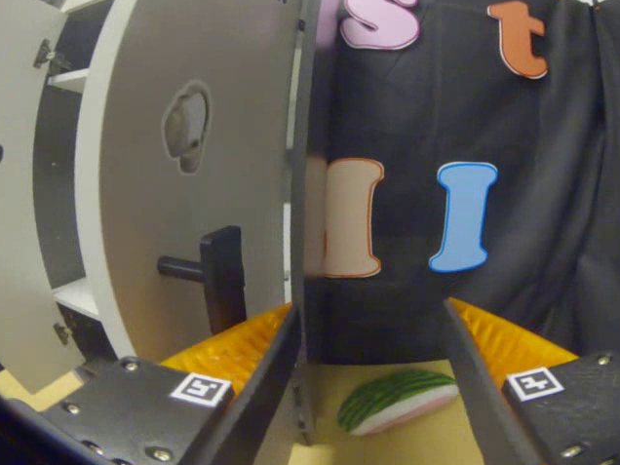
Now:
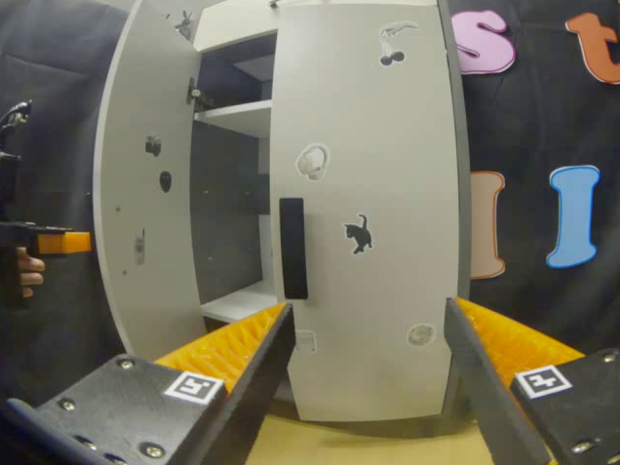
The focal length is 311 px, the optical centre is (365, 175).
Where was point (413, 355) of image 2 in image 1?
hidden
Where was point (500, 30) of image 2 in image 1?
[408, 5]
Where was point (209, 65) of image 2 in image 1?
[73, 27]
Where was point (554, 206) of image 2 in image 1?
[440, 204]
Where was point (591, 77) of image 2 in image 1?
[504, 68]
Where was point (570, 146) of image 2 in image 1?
[466, 140]
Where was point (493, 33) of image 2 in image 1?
[400, 7]
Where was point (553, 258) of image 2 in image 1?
[436, 261]
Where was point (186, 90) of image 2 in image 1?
[37, 52]
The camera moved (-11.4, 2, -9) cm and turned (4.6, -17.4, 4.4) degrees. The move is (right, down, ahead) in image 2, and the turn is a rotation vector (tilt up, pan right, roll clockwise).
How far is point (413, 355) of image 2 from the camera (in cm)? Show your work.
In image 1: hidden, so can't triangulate
Estimated depth ≈ 41.1 cm
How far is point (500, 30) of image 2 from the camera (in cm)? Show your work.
In image 1: (408, 5)
Lens distortion: too large to triangulate
Estimated depth ≈ 77.8 cm
